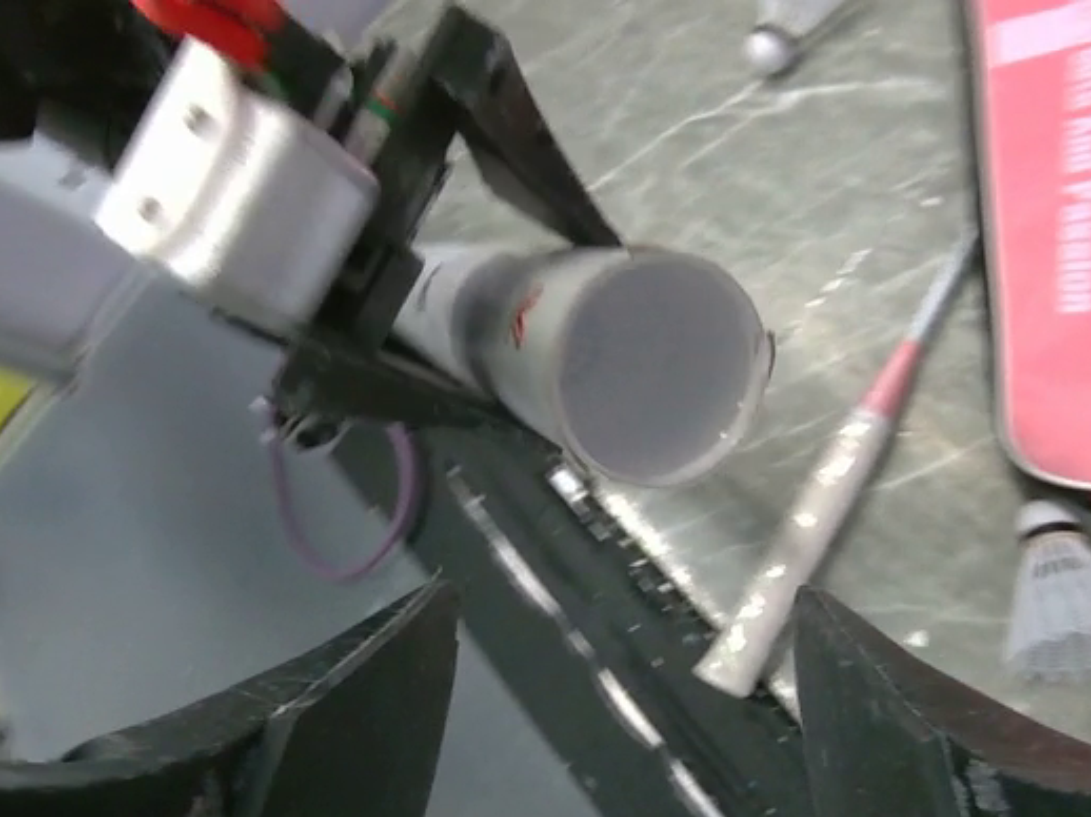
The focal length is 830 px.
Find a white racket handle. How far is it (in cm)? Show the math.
Pixel: (734, 662)
Edge pixels: (719, 687), (879, 417)
Apparent span = sqrt((879 - 719)^2 + (687 - 417)^2) = 314 px
Real span: about 16.1 cm
Depth = focal length * real span / apparent span = 830 * 16.1 / 314 = 42.6 cm
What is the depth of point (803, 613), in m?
0.139
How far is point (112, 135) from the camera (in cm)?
22.9
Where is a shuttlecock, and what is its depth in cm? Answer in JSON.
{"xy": [1077, 626], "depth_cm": 34.0}
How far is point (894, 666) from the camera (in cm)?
10.3
